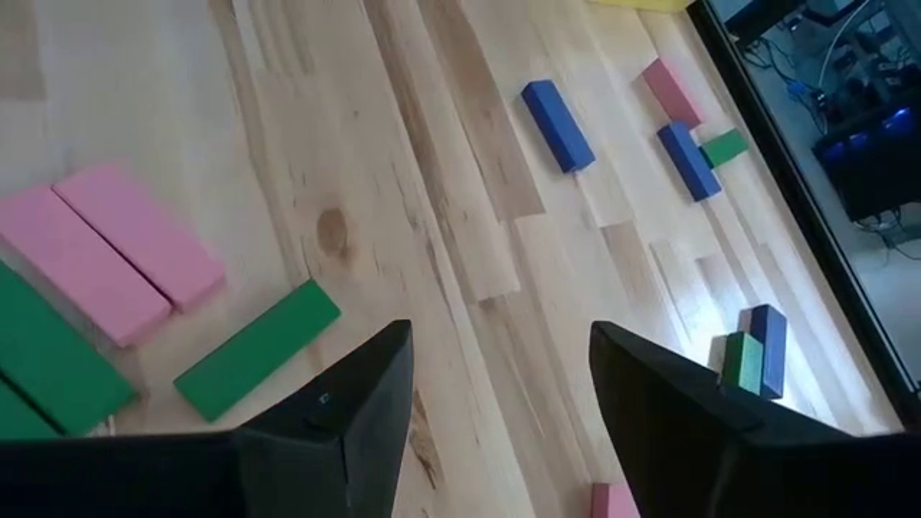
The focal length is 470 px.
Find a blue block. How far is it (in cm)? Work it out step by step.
Location: (567, 143)
Edges: (534, 82), (582, 169)
Span in pixels = sqrt((582 - 534)^2 + (169 - 82)^2) = 99 px
Physical span ≈ 7.8 cm
Distance from the camera = focal length * physical span / span in pixels = 470 * 7.8 / 99 = 37.0 cm
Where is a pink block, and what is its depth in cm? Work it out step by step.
Location: (101, 193)
Edges: (79, 172), (209, 294)
Span in pixels = sqrt((209 - 79)^2 + (294 - 172)^2) = 178 px
Physical span ≈ 7.6 cm
Distance from the camera = focal length * physical span / span in pixels = 470 * 7.6 / 178 = 20.1 cm
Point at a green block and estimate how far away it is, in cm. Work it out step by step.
Location: (222, 379)
Edges: (242, 329), (273, 368)
Span in pixels = sqrt((273 - 242)^2 + (368 - 329)^2) = 50 px
Physical span ≈ 2.3 cm
Distance from the camera = focal length * physical span / span in pixels = 470 * 2.3 / 50 = 21.6 cm
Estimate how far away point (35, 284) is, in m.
0.194
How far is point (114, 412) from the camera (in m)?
0.189
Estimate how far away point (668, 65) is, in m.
0.440
